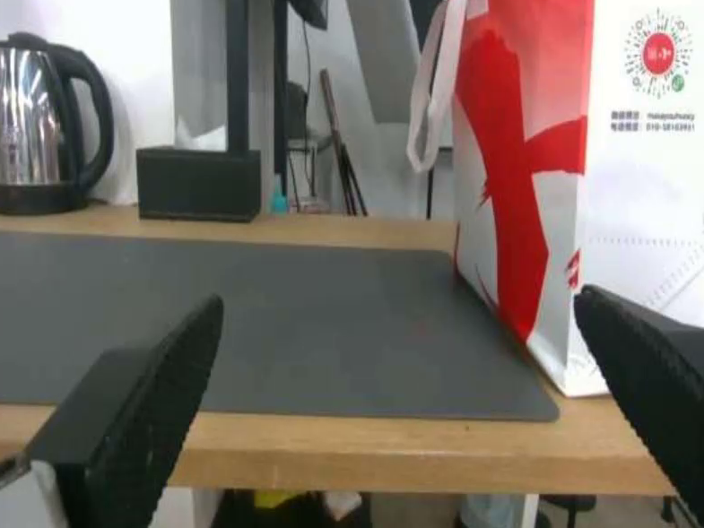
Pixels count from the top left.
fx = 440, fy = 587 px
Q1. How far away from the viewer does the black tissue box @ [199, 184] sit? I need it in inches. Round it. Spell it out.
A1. Thirty-one inches

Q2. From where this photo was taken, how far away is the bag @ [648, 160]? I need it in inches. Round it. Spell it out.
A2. Twelve inches

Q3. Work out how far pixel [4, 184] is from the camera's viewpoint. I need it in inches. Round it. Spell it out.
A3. Thirty inches

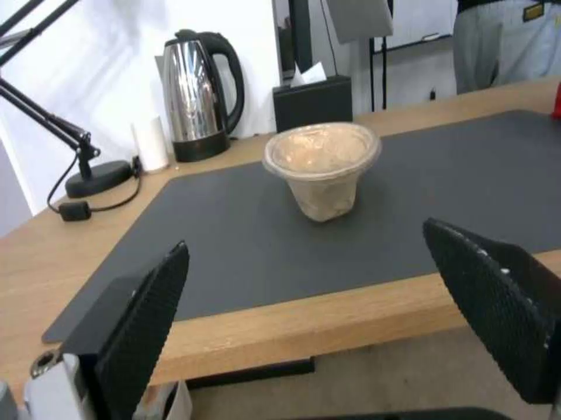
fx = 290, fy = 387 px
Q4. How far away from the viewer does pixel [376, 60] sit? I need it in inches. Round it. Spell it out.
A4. One hundred twelve inches

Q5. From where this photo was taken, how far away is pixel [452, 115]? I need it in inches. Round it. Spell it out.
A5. Twenty-six inches

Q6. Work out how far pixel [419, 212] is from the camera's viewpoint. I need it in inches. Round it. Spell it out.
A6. Thirteen inches

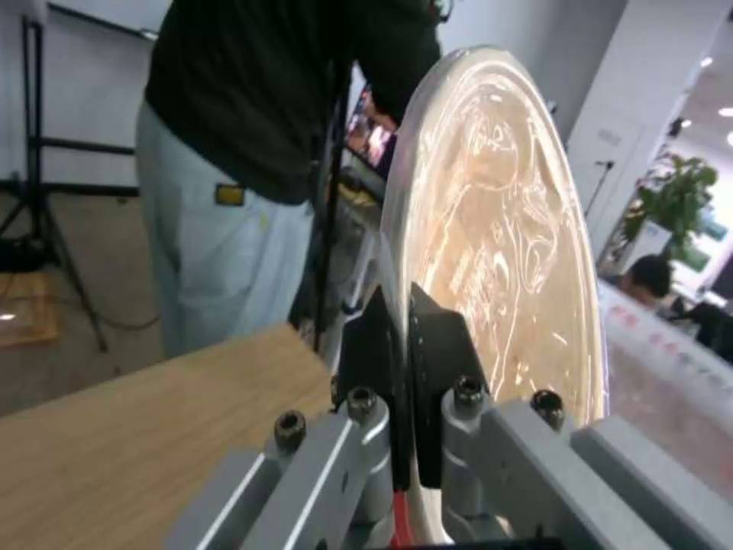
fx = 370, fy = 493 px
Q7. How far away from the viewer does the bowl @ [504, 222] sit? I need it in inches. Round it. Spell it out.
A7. Eight inches

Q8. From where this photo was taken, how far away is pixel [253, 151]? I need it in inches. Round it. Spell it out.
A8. Twenty-five inches

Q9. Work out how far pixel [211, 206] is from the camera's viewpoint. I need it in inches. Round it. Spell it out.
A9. Twenty-five inches

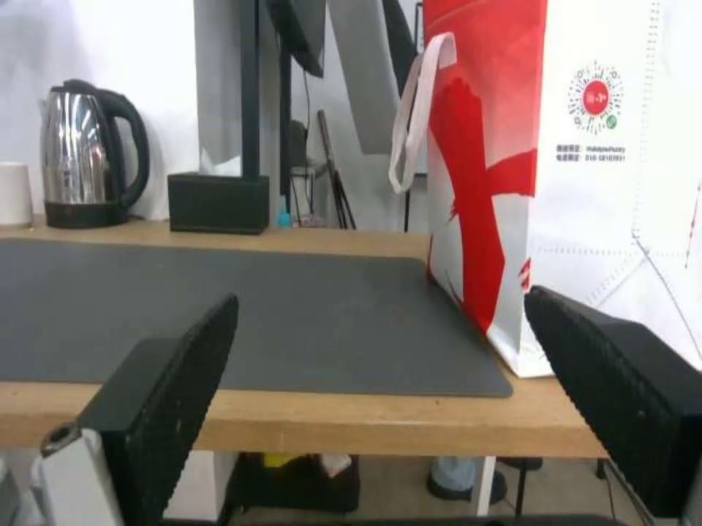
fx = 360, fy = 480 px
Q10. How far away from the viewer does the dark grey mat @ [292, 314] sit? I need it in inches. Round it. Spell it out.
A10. Seventeen inches

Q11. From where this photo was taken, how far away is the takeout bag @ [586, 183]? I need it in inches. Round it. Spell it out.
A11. Twelve inches

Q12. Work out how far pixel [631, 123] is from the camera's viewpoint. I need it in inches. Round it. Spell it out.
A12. Twelve inches

